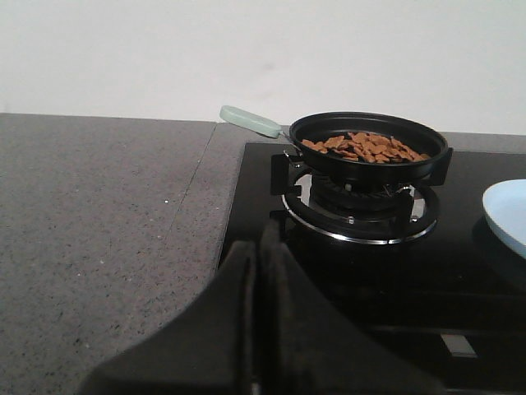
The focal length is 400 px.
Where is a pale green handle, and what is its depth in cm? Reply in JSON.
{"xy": [251, 121], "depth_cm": 39.6}
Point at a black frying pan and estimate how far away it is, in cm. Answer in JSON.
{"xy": [370, 152], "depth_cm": 43.1}
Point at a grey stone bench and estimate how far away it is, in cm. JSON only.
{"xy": [99, 230], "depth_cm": 42.2}
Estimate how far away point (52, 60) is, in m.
0.693
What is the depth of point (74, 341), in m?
0.299
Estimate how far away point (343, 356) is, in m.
0.062
